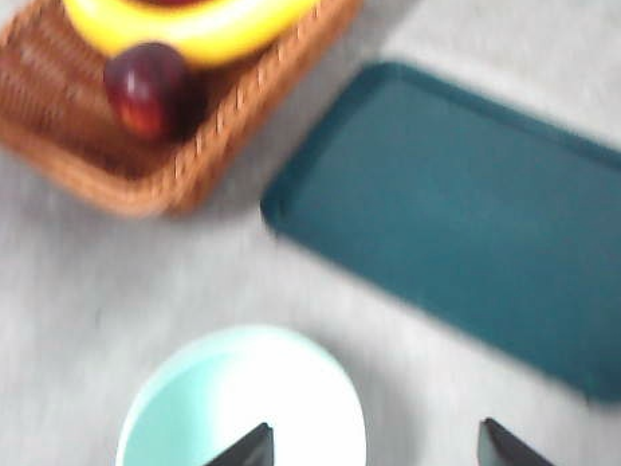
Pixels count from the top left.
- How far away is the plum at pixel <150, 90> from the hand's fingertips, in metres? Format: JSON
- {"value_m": 0.326}
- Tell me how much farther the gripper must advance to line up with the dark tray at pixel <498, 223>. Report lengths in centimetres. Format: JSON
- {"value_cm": 26.7}
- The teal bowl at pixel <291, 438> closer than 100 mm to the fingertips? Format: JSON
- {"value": false}
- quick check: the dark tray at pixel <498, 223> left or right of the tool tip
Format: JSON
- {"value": "right"}
